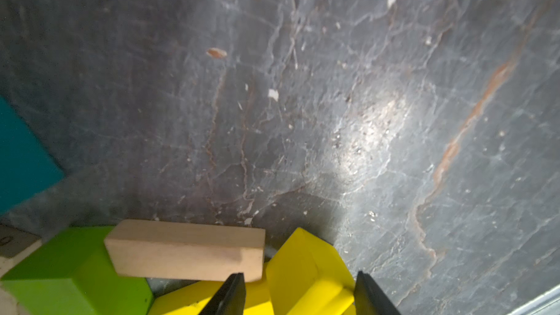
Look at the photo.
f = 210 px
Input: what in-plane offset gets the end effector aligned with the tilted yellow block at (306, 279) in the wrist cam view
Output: Getting the TCP in line with the tilted yellow block at (306, 279) takes 0.4cm right and 0.9cm up.
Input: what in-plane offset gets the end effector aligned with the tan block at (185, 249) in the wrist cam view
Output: Getting the TCP in line with the tan block at (185, 249) takes 5.3cm left and 1.3cm up.
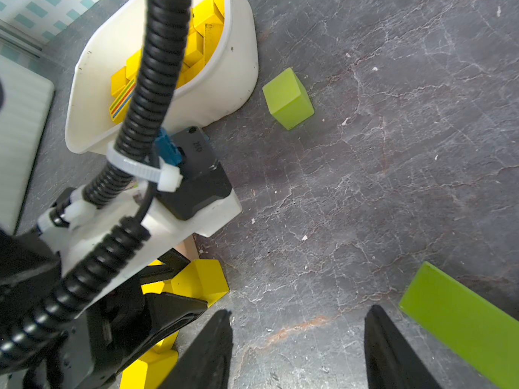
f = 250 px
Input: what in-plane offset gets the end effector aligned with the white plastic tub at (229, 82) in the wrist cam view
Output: Getting the TCP in line with the white plastic tub at (229, 82) takes 6.1cm left and 6.2cm up.
